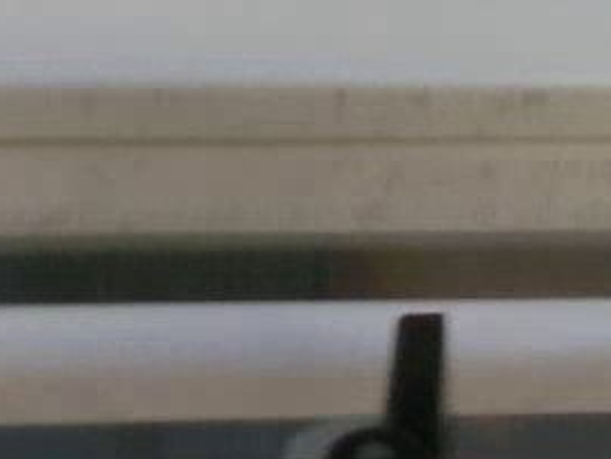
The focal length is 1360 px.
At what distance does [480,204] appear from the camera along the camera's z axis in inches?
11.82

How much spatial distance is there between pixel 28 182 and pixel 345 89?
71 millimetres

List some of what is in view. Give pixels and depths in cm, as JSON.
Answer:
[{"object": "handle", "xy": [75, 358], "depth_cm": 26.3}]

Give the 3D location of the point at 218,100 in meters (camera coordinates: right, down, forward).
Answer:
(-0.018, -0.026, 0.279)

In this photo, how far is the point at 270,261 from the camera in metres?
0.32

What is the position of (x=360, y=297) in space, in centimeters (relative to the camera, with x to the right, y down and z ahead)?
(1.3, 1.6, 32.3)

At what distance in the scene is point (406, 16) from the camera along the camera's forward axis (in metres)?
0.28

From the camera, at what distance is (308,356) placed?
0.859 feet

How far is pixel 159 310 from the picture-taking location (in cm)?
26.8

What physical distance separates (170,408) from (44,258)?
0.06 meters

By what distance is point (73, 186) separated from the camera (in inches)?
11.74

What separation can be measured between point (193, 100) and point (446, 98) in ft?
0.17

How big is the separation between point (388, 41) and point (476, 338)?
0.212 feet

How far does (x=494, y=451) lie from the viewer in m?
0.42

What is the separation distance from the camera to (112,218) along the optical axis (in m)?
0.30
